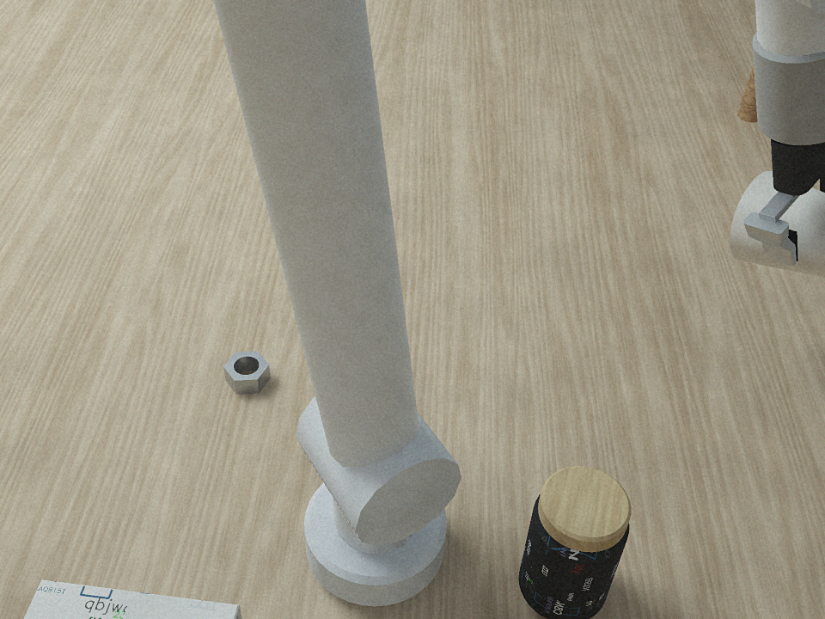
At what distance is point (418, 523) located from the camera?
58.2cm

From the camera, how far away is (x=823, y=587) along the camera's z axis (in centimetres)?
64.4

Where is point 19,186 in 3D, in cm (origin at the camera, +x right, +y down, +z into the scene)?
(-40.5, -12.7, 94.7)

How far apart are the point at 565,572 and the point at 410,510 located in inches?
4.09

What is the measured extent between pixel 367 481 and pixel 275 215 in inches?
7.61

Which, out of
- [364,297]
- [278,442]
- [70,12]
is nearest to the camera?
[364,297]

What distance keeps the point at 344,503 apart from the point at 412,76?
2.354 ft

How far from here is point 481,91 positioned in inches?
44.21

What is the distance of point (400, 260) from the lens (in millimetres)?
884

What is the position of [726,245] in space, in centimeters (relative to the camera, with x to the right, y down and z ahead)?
(31.5, -6.4, 92.1)

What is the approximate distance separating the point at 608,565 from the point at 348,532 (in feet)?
0.550

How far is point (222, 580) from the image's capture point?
630mm

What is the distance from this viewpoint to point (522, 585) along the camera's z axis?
0.620 metres

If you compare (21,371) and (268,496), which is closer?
(268,496)

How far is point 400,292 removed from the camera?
472 mm

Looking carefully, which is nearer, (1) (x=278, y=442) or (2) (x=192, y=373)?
(1) (x=278, y=442)

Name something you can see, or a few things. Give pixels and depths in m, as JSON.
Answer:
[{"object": "jar", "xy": [574, 543], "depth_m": 0.552}]

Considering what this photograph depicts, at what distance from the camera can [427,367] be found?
78.3 centimetres
